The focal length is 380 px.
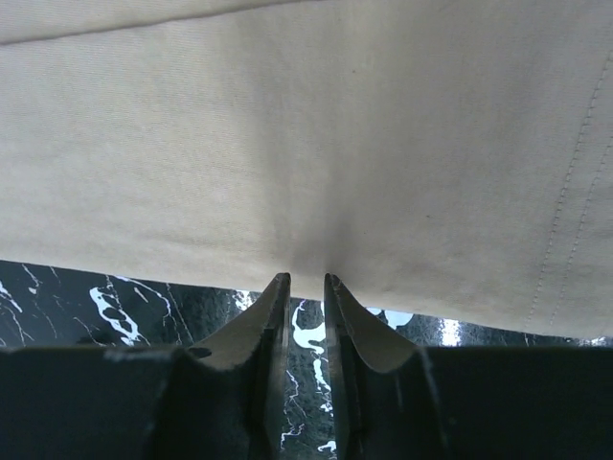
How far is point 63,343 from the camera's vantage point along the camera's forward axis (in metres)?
0.269

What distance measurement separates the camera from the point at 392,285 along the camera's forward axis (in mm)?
152

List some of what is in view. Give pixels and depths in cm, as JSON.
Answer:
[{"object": "tan shirt", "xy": [306, 143], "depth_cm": 13.0}]

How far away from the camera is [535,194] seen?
118mm

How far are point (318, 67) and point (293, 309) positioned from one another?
0.110 meters

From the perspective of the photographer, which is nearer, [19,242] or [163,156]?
[163,156]

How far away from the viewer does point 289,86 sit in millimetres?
122

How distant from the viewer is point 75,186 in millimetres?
173

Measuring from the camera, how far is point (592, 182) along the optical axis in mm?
112

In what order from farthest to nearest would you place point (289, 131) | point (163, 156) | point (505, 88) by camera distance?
point (163, 156) → point (289, 131) → point (505, 88)

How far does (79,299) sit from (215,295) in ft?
0.335

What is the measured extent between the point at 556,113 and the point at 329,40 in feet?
0.224

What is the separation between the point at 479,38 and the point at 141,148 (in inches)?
4.97

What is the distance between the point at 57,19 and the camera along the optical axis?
133 mm

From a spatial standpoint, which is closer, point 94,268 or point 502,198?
point 502,198

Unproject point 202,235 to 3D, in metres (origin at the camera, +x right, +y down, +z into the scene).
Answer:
(-0.048, 0.001, 0.167)

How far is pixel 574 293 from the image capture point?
13.2 centimetres

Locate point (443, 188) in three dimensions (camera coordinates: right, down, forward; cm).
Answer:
(4.5, -1.5, 12.5)
